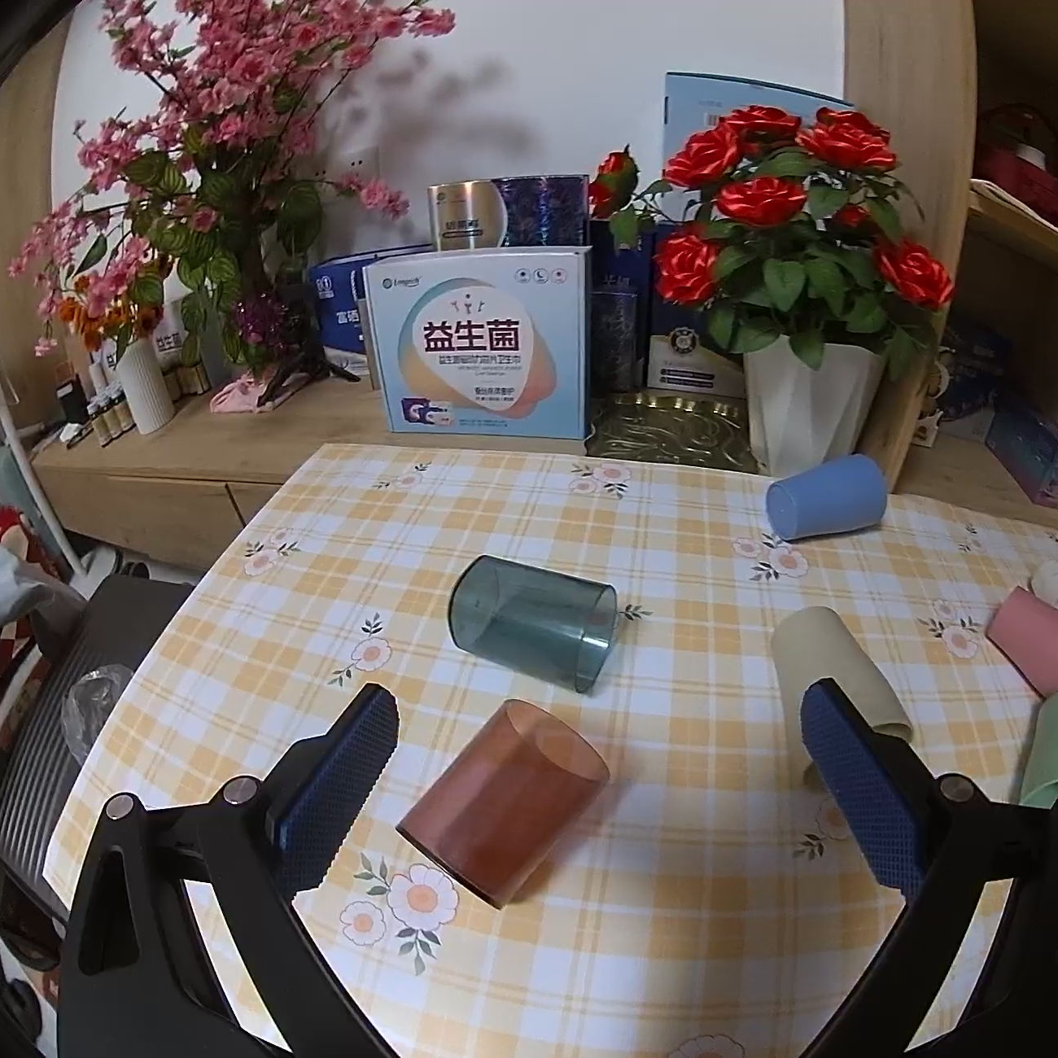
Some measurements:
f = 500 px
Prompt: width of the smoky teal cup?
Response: 0.068 m

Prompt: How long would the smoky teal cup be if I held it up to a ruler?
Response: 0.113 m

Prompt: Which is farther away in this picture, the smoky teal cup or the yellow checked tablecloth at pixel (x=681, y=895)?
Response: the smoky teal cup

